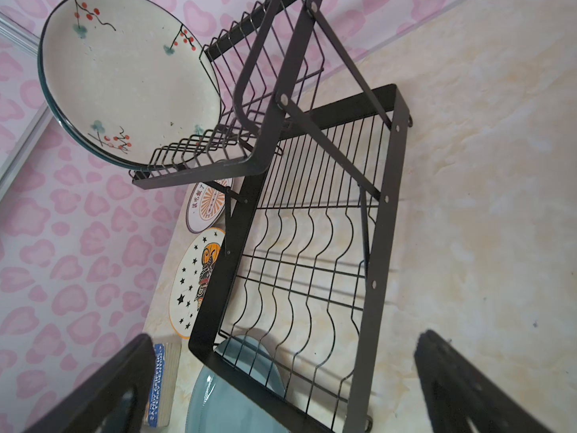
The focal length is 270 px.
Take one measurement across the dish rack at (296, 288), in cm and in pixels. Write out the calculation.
Real span ≈ 34.0 cm
Edge pixels: (133, 171), (397, 206)
Span in pixels = √((397 - 133)² + (206 - 171)²) = 266 px
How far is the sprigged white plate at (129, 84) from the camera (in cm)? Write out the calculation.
Real span ≈ 19.7 cm
Edge pixels: (53, 113), (192, 33)
Span in pixels = √((192 - 53)² + (113 - 33)²) = 160 px
Distance = focal length · real span / span in pixels = 270 · 19.7 / 160 = 33.2 cm
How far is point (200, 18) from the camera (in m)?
0.57
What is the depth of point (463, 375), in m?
0.07
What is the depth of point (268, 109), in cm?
19.8
